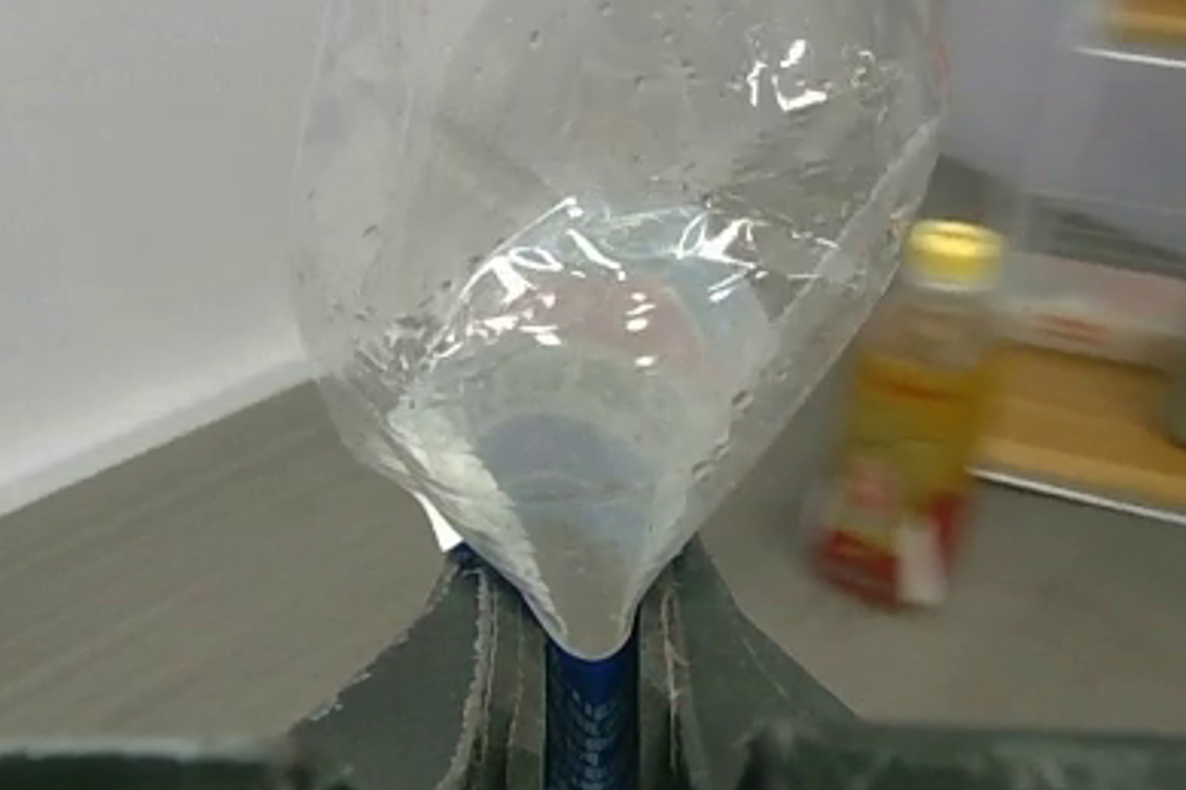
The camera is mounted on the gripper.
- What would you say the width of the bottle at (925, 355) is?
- ~6.0 cm
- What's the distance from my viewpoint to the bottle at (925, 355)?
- ~49.1 cm
